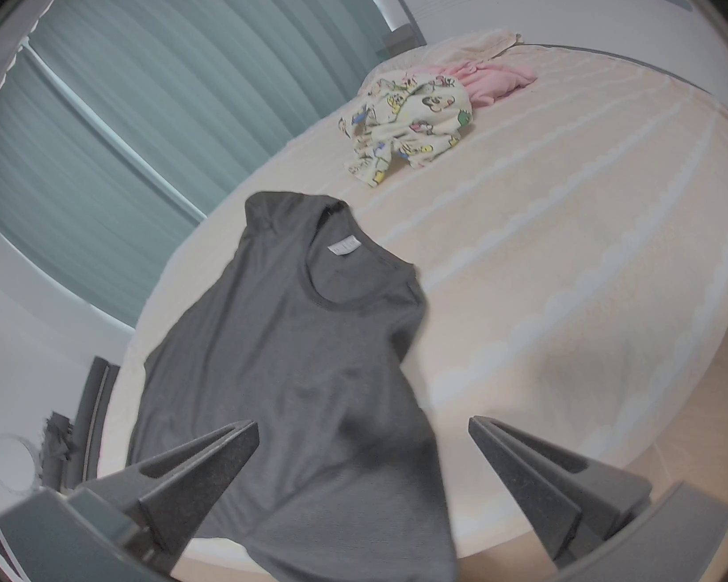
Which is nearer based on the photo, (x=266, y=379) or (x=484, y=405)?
(x=484, y=405)

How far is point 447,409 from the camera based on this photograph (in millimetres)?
118

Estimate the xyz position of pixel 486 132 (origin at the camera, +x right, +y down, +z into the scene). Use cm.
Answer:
(17.0, -22.2, 26.2)

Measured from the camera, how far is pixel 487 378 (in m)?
0.118

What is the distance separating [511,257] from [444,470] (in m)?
0.148

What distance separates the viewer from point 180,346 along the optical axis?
340 mm

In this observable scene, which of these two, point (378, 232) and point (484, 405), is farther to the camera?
point (378, 232)

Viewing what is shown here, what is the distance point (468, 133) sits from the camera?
282 millimetres

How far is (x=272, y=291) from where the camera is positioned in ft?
0.894

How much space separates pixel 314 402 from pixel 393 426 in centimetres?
6.6

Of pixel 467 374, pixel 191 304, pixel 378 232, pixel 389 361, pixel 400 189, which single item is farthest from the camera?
pixel 191 304

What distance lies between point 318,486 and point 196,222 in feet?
6.216

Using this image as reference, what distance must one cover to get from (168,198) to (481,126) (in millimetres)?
1850

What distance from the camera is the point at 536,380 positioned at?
0.338ft

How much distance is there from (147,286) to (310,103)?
1988 millimetres

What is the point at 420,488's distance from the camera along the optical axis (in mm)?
94

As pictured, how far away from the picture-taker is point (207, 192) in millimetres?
1338

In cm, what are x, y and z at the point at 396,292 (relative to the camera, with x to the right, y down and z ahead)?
(2.6, 0.1, 18.2)

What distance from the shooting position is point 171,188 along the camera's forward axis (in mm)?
1206

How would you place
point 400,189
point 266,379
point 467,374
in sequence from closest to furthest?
1. point 467,374
2. point 266,379
3. point 400,189

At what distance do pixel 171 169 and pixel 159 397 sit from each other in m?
1.598

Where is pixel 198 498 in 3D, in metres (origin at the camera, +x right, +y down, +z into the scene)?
(-0.048, 0.060, 0.041)
